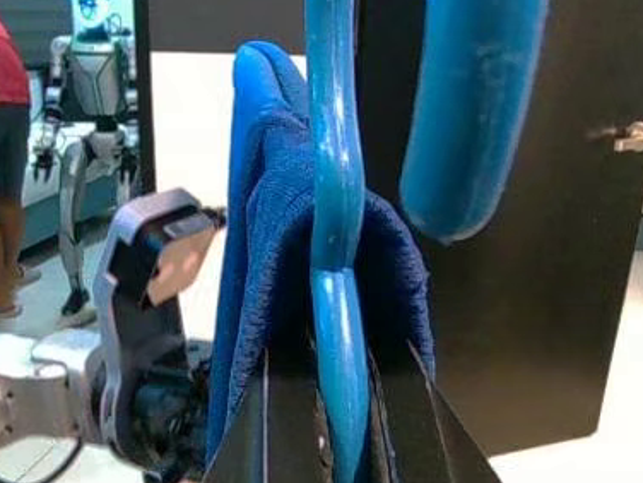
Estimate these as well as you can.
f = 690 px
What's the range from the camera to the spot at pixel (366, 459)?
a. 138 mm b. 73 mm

b

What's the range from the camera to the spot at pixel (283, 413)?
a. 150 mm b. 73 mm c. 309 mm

b

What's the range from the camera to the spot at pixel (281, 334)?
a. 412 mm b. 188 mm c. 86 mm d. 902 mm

c

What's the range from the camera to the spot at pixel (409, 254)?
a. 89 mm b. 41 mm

a

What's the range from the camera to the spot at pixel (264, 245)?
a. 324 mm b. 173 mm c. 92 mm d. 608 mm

c

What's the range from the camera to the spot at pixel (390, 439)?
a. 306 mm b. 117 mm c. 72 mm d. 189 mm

c

